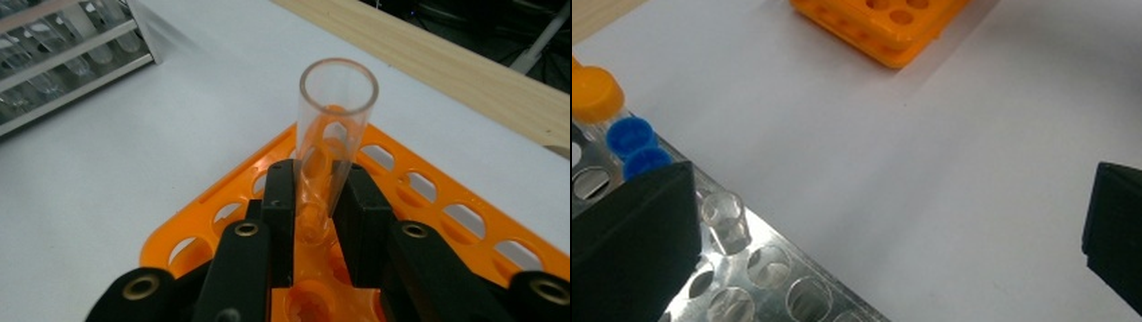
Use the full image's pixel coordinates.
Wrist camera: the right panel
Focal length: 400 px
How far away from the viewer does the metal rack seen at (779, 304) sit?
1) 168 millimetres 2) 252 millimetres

1) 168 millimetres

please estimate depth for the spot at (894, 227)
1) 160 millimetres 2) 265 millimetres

2) 265 millimetres

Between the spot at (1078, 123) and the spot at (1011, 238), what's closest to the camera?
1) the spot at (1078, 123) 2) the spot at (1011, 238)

2) the spot at (1011, 238)

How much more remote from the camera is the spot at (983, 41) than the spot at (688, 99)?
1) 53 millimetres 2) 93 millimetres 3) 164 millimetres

1) 53 millimetres

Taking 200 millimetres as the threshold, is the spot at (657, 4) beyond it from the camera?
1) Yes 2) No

1) Yes

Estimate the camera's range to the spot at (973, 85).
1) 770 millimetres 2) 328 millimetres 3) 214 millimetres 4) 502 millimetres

2) 328 millimetres

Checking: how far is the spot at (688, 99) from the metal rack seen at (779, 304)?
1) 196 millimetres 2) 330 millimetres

1) 196 millimetres

